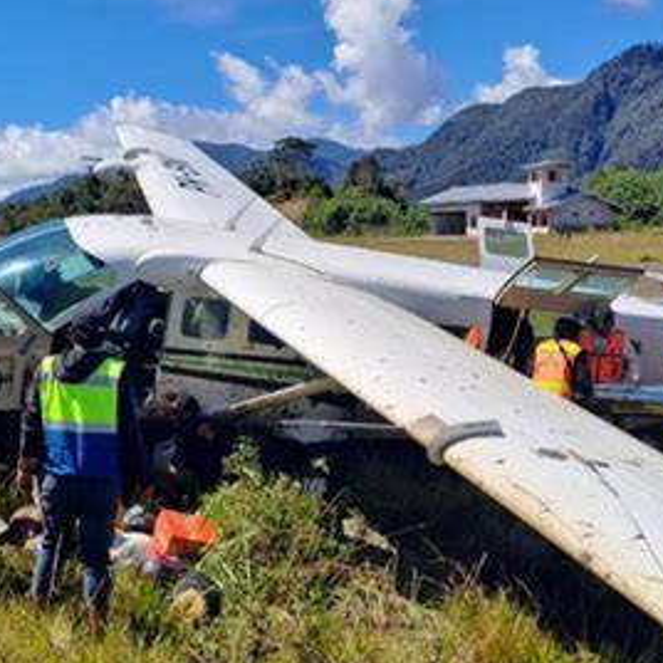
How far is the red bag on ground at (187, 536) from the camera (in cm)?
526.2
